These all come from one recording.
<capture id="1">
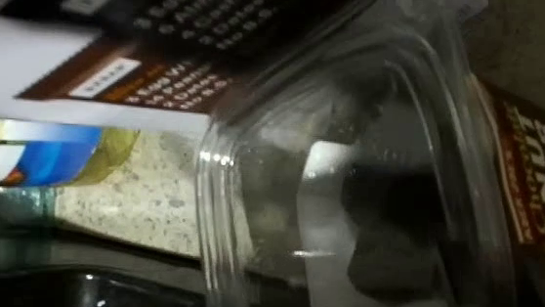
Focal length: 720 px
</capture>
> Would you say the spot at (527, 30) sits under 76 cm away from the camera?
yep
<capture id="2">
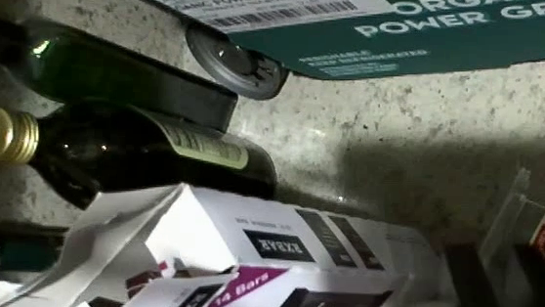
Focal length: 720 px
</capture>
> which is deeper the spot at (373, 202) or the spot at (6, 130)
spot at (373, 202)
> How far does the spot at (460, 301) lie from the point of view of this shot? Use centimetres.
13.3
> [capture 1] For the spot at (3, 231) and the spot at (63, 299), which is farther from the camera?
spot at (3, 231)
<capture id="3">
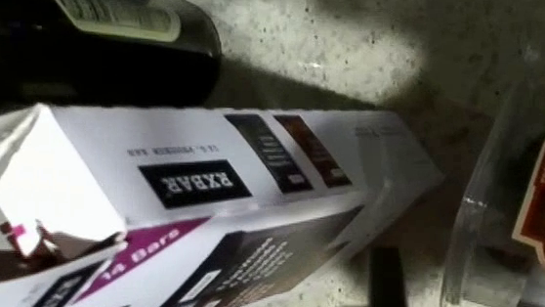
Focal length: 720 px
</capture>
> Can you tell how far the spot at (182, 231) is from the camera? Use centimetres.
25.8
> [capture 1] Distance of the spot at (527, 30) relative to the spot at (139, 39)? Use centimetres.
18.2
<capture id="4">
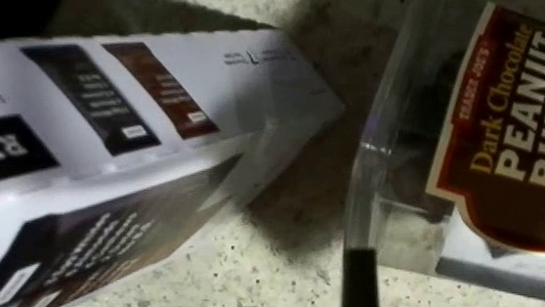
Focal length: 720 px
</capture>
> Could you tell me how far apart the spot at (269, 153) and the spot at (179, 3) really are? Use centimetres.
13.3
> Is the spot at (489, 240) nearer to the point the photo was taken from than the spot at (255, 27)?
yep
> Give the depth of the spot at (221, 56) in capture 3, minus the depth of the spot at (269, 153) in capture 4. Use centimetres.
21.8
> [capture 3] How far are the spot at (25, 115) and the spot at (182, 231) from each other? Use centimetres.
6.5
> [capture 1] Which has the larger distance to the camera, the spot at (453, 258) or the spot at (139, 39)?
spot at (139, 39)
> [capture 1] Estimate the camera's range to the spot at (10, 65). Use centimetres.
19.7
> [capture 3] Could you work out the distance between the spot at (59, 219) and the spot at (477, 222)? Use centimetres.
17.8
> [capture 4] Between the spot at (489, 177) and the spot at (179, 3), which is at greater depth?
spot at (179, 3)
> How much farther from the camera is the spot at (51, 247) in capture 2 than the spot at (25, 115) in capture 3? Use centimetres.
29.3
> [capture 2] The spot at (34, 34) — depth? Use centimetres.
55.3
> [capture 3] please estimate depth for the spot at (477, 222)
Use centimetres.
31.6
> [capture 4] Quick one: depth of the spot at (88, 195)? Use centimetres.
22.5
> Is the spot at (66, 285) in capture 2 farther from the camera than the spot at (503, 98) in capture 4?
yep
